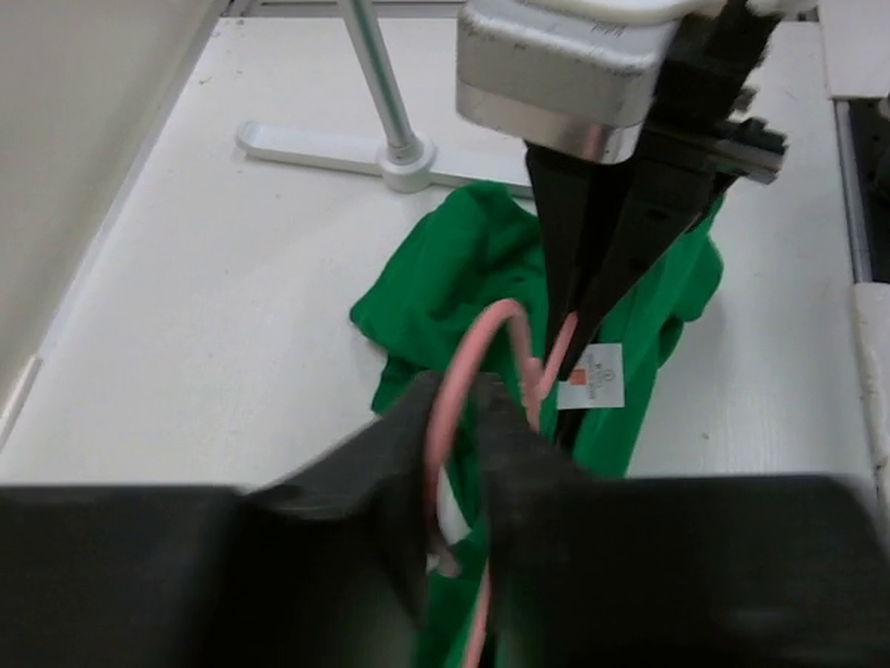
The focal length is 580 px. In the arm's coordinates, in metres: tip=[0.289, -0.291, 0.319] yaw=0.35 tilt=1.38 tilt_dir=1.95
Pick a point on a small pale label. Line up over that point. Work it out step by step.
Small pale label: pixel (594, 385)
Where the gripper would land: (526, 539)
Error right in the picture ≈ 0.044 m
Error up in the picture ≈ 0.046 m
Picture right, in the arm's axes = (cos(yaw), sin(yaw)) = (cos(0.35), sin(0.35)) = (0.939, 0.343)
Picture up, in the arm's axes = (-sin(yaw), cos(yaw)) = (-0.343, 0.939)
Move = error right * picture right + error up * picture up = 0.044 * (0.939, 0.343) + 0.046 * (-0.343, 0.939) = (0.026, 0.058) m
Goal = tip + move = (0.289, -0.291) + (0.026, 0.058) = (0.315, -0.233) m
Distance to move = sqrt(0.026^2 + 0.058^2) = 0.064 m
Lined up already (within 0.02 m)? 0.064 >= 0.02, so no
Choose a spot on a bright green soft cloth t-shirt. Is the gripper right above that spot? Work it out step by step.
Bright green soft cloth t-shirt: pixel (471, 254)
Where the gripper would land: (526, 539)
Error right in the picture ≈ -0.034 m
Error up in the picture ≈ 0.218 m
Picture right, in the arm's axes = (cos(yaw), sin(yaw)) = (cos(0.35), sin(0.35)) = (0.939, 0.343)
Picture up, in the arm's axes = (-sin(yaw), cos(yaw)) = (-0.343, 0.939)
Move = error right * picture right + error up * picture up = -0.034 * (0.939, 0.343) + 0.218 * (-0.343, 0.939) = (-0.107, 0.193) m
Goal = tip + move = (0.289, -0.291) + (-0.107, 0.193) = (0.182, -0.098) m
Distance to move = sqrt((-0.107)^2 + 0.193^2) = 0.221 m
Lined up (within 0.02 m)? 0.221 >= 0.02, so no
